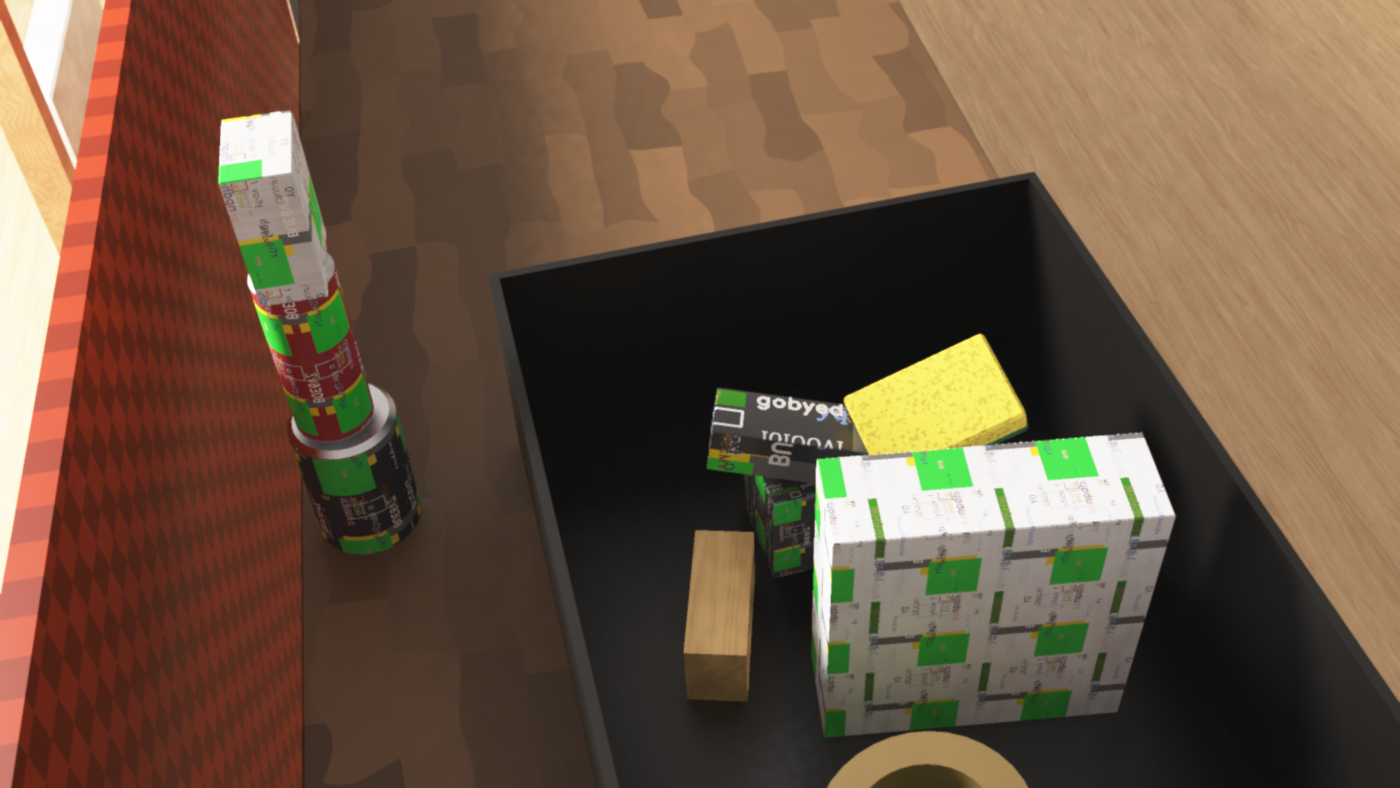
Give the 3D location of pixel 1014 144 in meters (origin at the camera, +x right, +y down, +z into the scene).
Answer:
(0.512, -0.406, 2.396)

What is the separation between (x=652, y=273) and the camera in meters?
1.04

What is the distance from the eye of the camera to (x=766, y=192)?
1.34m

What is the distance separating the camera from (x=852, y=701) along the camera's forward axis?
2.977 feet

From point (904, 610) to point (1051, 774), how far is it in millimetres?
164

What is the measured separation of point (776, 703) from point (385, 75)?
0.84 metres

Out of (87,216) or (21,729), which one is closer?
(21,729)

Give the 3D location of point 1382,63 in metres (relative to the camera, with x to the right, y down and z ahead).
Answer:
(1.169, -0.566, 2.520)

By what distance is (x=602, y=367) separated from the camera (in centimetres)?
108.8

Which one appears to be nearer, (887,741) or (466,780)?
(887,741)

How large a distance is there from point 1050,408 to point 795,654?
289 millimetres

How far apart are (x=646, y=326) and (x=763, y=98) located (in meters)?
0.46

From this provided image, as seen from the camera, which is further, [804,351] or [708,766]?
[804,351]

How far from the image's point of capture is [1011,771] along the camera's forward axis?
75.2cm

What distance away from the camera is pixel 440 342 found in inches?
47.76

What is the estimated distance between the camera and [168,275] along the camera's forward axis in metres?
1.11

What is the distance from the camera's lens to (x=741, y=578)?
0.96 m
